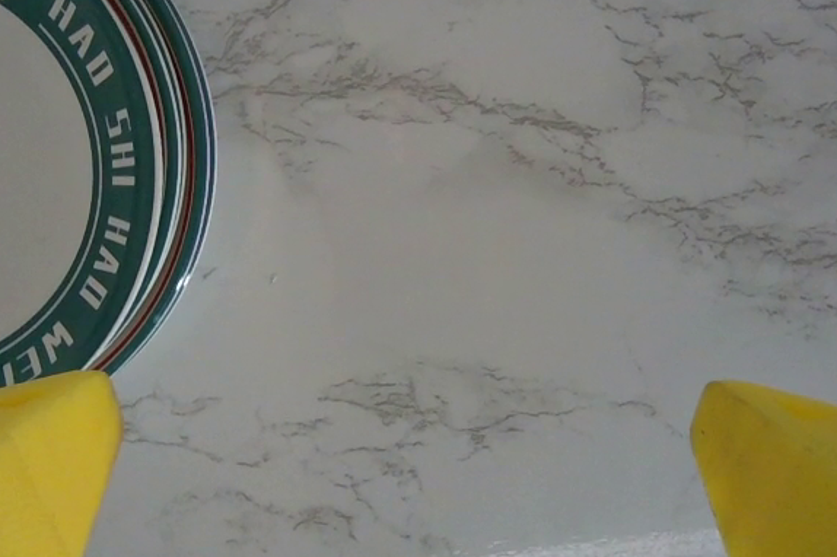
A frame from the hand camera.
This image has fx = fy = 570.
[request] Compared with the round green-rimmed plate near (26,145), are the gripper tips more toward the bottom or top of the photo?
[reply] bottom
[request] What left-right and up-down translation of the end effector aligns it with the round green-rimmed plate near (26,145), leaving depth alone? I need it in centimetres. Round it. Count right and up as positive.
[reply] [-13, +0]
